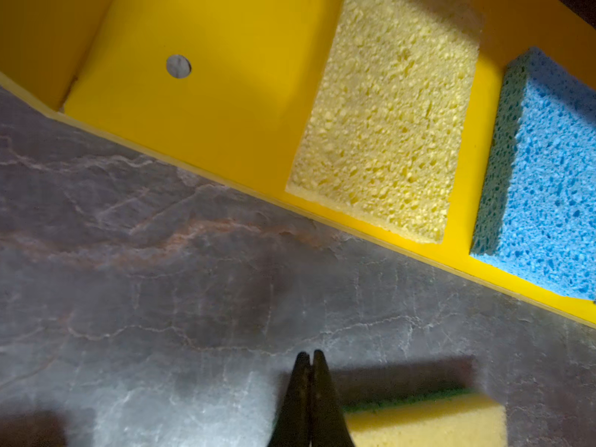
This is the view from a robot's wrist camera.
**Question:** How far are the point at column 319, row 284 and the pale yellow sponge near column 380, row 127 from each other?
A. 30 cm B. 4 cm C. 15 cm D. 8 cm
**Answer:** D.

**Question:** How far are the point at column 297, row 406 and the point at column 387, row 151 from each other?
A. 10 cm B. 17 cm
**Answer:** A.

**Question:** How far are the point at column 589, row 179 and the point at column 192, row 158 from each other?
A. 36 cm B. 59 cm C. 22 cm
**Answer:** C.

